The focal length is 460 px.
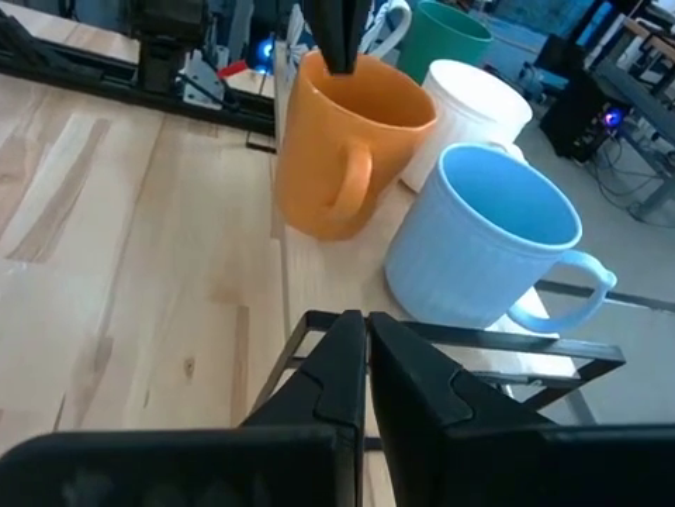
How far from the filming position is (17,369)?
32.3cm

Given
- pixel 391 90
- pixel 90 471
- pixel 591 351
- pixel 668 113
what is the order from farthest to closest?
pixel 668 113 > pixel 391 90 > pixel 591 351 > pixel 90 471

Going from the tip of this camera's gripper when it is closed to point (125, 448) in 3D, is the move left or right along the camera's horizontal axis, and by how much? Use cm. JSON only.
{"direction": "left", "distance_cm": 2.5}

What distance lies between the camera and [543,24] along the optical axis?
4414 millimetres

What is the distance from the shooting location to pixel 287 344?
0.241 metres

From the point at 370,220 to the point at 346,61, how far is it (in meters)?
0.124

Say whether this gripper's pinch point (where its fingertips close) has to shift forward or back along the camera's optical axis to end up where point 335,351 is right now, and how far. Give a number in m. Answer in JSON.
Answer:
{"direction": "back", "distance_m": 0.028}

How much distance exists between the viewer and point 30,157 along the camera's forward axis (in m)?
0.464

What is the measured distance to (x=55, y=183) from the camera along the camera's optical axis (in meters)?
0.452

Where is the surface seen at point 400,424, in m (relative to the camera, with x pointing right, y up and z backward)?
(0.011, -0.030, -0.082)

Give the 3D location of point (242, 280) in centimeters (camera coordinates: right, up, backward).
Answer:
(-9.4, -2.7, -45.0)

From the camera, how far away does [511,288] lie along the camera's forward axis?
0.799ft

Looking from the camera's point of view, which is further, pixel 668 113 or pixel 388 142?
pixel 668 113

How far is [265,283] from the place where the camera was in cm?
45.6

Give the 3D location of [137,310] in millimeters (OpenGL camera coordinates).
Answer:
(-172, -49, -388)

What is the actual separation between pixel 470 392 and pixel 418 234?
7.54 inches

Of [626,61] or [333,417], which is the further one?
[626,61]

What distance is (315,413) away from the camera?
0.201 feet

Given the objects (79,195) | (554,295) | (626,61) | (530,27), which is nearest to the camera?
(79,195)

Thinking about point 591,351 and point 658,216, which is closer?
point 591,351

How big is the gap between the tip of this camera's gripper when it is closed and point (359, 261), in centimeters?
19.9

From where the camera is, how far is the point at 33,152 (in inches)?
18.49

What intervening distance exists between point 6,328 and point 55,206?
14.0 centimetres

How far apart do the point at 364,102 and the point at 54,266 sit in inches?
11.74

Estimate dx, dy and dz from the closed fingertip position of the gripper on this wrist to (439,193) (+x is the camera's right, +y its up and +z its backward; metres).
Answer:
(0.044, 0.049, -0.128)

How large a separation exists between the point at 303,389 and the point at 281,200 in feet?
0.813

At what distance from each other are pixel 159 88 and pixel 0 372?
0.398 metres
